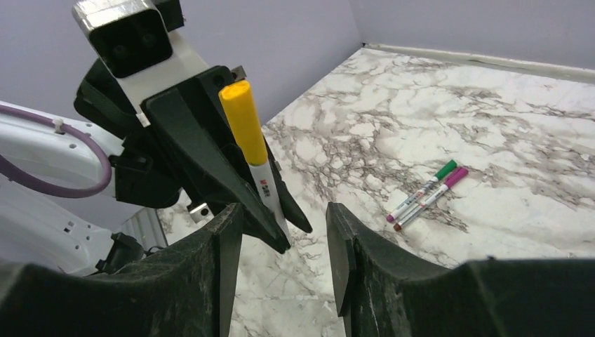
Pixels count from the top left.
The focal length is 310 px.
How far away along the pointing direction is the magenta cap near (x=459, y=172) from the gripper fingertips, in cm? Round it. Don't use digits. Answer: twenty centimetres
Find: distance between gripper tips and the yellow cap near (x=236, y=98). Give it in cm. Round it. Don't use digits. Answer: six centimetres
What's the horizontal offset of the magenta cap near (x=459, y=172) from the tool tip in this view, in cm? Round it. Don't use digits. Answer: right twenty-five centimetres
